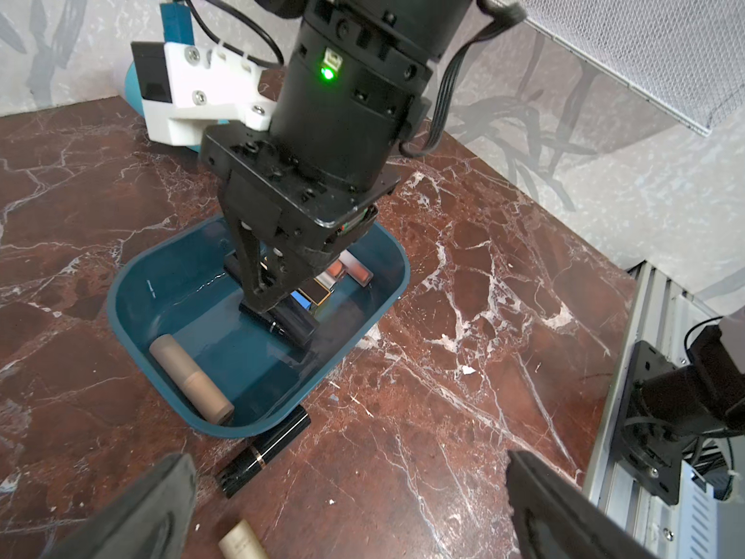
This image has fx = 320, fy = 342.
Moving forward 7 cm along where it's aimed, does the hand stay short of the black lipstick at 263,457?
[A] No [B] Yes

[B]

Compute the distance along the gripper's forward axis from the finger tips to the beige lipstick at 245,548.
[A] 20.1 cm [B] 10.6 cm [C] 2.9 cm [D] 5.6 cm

[D]

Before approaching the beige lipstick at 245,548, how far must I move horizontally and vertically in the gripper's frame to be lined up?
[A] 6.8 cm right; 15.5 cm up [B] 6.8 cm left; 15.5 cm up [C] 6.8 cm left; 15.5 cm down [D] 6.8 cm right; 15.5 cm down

[C]

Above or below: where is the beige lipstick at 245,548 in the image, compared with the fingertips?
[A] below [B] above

[A]

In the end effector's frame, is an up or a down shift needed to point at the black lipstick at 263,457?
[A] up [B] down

[B]

